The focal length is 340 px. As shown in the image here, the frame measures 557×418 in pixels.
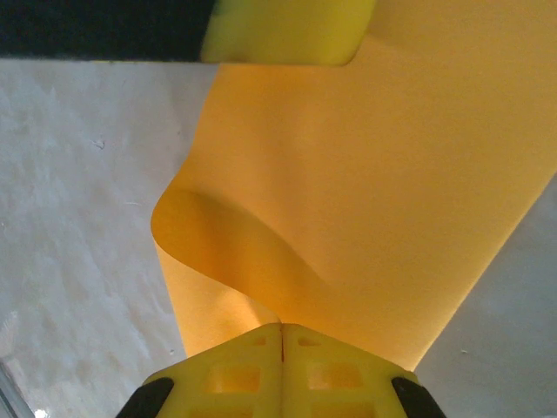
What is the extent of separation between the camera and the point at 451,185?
0.271 feet

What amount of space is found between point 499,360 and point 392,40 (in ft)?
0.272

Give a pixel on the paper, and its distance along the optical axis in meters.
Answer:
(366,173), 0.091 meters

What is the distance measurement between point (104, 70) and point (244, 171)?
0.088 metres

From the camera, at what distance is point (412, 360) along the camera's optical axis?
91 millimetres

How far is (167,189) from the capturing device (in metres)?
0.125

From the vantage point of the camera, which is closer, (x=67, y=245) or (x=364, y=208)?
(x=364, y=208)

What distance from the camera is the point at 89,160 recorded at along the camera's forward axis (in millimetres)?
156

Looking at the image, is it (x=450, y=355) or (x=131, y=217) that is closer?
(x=450, y=355)

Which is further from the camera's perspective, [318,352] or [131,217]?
[131,217]

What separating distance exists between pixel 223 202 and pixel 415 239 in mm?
59

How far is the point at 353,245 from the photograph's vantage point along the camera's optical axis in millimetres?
92

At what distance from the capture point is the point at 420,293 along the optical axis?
0.286 feet

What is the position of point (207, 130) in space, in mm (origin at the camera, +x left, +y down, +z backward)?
(24, -28, -117)

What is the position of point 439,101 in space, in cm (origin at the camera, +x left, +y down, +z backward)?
(-3.9, -2.7, -8.3)

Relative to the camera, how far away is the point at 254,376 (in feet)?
0.226

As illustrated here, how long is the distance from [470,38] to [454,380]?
0.084 meters

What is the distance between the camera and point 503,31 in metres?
0.076
